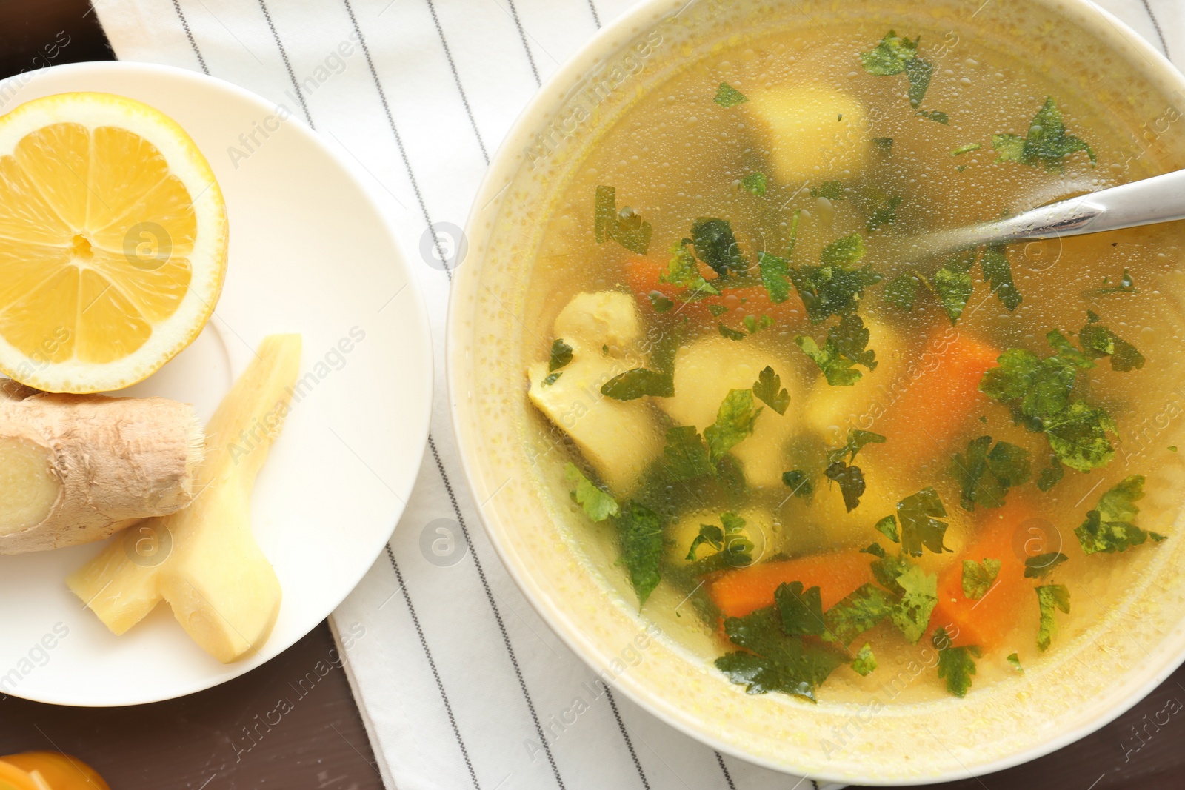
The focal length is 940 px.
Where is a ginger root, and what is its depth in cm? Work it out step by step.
Location: (207, 529)
Endpoints: (124, 631), (294, 335)
Size in pixels = √((294 - 124)² + (631 - 335)²) = 341 px
True size ≈ 7.6 cm
Distance = focal length × true size / size in pixels = 940 × 7.6 / 341 = 21.0 cm
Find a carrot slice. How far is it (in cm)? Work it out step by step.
Location: (701, 308)
Endpoints: (627, 280), (800, 315)
Size in pixels = √((800 - 627)² + (315 - 280)²) = 177 px
True size ≈ 3.5 cm
Distance = focal length × true size / size in pixels = 940 × 3.5 / 177 = 18.6 cm
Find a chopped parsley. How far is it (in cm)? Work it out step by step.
Location: (1052, 402)
Endpoints: (1006, 351), (1107, 463)
Size in pixels = √((1107 - 1006)² + (463 - 351)²) = 151 px
True size ≈ 3.0 cm
Distance = focal length × true size / size in pixels = 940 × 3.0 / 151 = 18.7 cm
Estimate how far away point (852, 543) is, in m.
0.190
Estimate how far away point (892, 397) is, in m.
0.188
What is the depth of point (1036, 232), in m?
0.184
